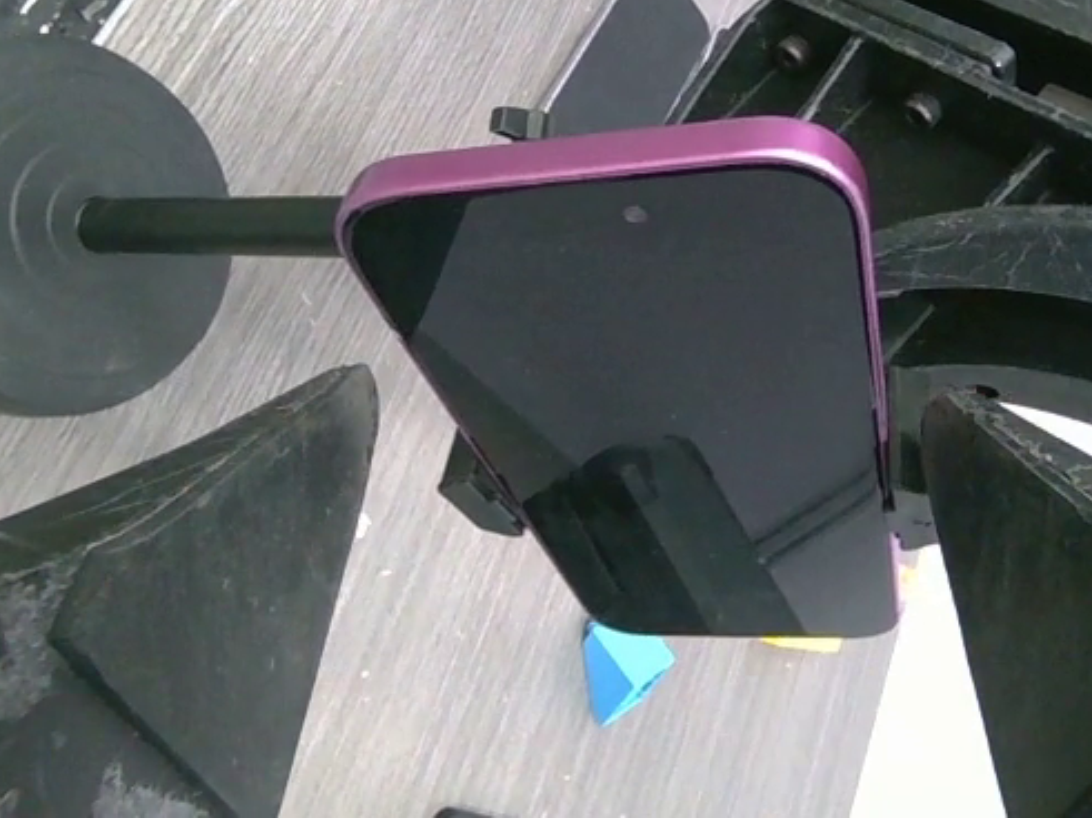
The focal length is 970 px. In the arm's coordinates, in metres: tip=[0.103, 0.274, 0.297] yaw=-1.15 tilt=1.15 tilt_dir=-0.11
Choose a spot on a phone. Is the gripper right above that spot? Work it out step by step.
Phone: at (619, 274)
Going straight down, the gripper lands at: (641, 396)
Offset right in the image ≈ -0.016 m
Offset up in the image ≈ 0.018 m
Image right, in the arm's axes = (cos(yaw), sin(yaw)) = (cos(-1.15), sin(-1.15)) = (0.408, -0.913)
Image up, in the arm's axes = (-sin(yaw), cos(yaw)) = (0.913, 0.408)
Move = offset right × image right + offset up × image up = -0.016 × (0.408, -0.913) + 0.018 × (0.913, 0.408) = (0.010, 0.022) m
Goal = tip + move = (0.103, 0.274) + (0.010, 0.022) = (0.113, 0.296) m
Length of the move = √(0.010² + 0.022²) = 0.024 m
Lined up (within 0.02 m)? 0.024 ≥ 0.02, so no
